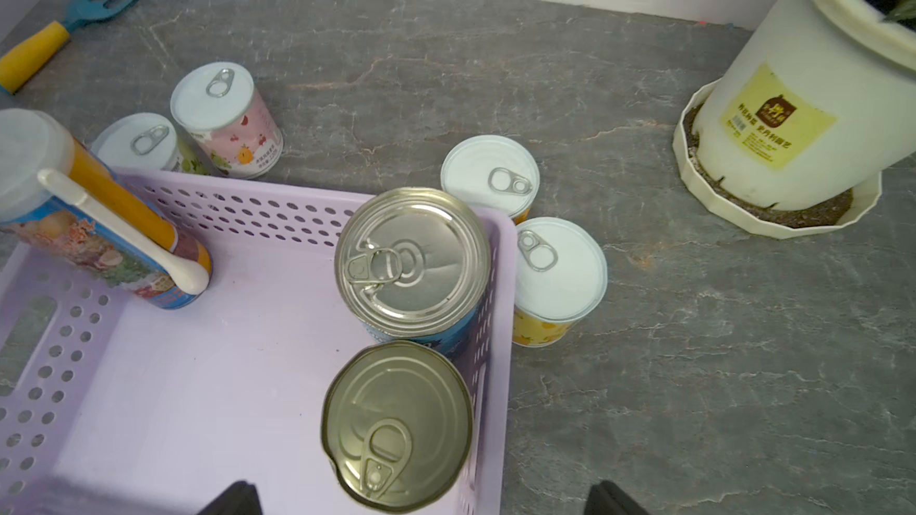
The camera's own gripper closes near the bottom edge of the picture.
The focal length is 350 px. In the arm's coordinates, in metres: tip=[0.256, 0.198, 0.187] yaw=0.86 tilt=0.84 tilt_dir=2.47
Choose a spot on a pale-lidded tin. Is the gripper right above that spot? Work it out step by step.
Pale-lidded tin: pixel (397, 409)
Going straight down, the gripper lands at: (426, 485)
Offset right in the image ~ -0.014 m
Offset up in the image ~ 0.030 m
Image right, in the arm's axes = (cos(yaw), sin(yaw)) = (cos(0.86), sin(0.86)) = (0.652, 0.758)
Image up, in the arm's axes = (-sin(yaw), cos(yaw)) = (-0.758, 0.652)
Move = offset right * image right + offset up * image up = -0.014 * (0.652, 0.758) + 0.030 * (-0.758, 0.652) = (-0.032, 0.009) m
New position = tip + move = (0.256, 0.198) + (-0.032, 0.009) = (0.224, 0.207) m
Distance to move = sqrt((-0.032)**2 + 0.009**2) = 0.033 m
Lined up (within 0.02 m)? 0.033 >= 0.02, so no
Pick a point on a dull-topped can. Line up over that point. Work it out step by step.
Dull-topped can: pixel (411, 264)
Going straight down, the gripper lands at: (426, 485)
Offset right in the image ~ -0.008 m
Offset up in the image ~ 0.101 m
Image right, in the arm's axes = (cos(yaw), sin(yaw)) = (cos(0.86), sin(0.86)) = (0.652, 0.758)
Image up, in the arm's axes = (-sin(yaw), cos(yaw)) = (-0.758, 0.652)
Move = offset right * image right + offset up * image up = -0.008 * (0.652, 0.758) + 0.101 * (-0.758, 0.652) = (-0.082, 0.060) m
New position = tip + move = (0.256, 0.198) + (-0.082, 0.060) = (0.174, 0.258) m
Distance to move = sqrt((-0.082)**2 + 0.060**2) = 0.102 m
Lined up before moving (within 0.02 m)? 0.102 >= 0.02, so no
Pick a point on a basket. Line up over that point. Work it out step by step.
Basket: pixel (73, 457)
Going straight down, the gripper lands at: (426, 485)
Offset right in the image ~ -0.277 m
Offset up in the image ~ 0.007 m
Image right, in the arm's axes = (cos(yaw), sin(yaw)) = (cos(0.86), sin(0.86)) = (0.652, 0.758)
Image up, in the arm's axes = (-sin(yaw), cos(yaw)) = (-0.758, 0.652)
Move = offset right * image right + offset up * image up = -0.277 * (0.652, 0.758) + 0.007 * (-0.758, 0.652) = (-0.186, -0.205) m
New position = tip + move = (0.256, 0.198) + (-0.186, -0.205) = (0.070, -0.007) m
Distance to move = sqrt((-0.186)**2 + (-0.205)**2) = 0.277 m
Lined up before moving (within 0.02 m)? 0.277 >= 0.02, so no
